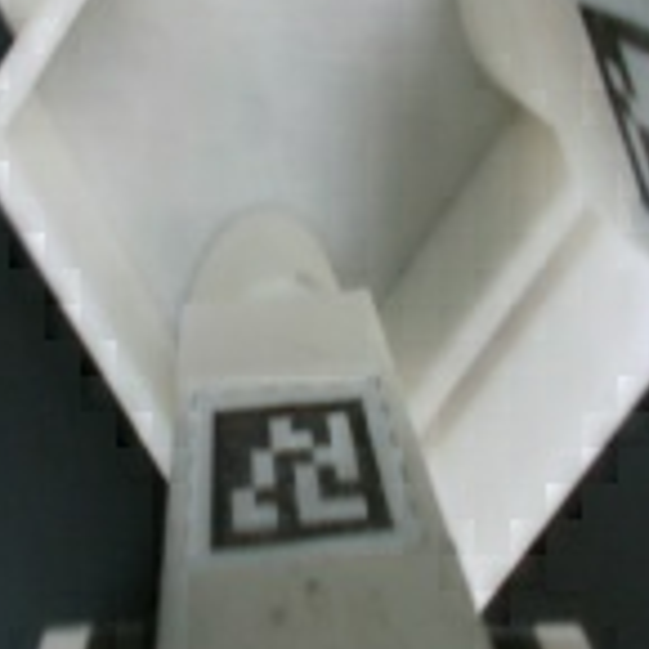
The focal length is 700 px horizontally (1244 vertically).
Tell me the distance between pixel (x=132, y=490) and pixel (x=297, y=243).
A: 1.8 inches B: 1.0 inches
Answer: A: 1.8 inches
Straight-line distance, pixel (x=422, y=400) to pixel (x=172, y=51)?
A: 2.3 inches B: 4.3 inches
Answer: A: 2.3 inches
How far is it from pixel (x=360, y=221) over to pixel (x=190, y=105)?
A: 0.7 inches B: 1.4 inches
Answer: B: 1.4 inches
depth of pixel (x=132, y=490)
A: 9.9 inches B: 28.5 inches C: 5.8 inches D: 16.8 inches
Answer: C: 5.8 inches
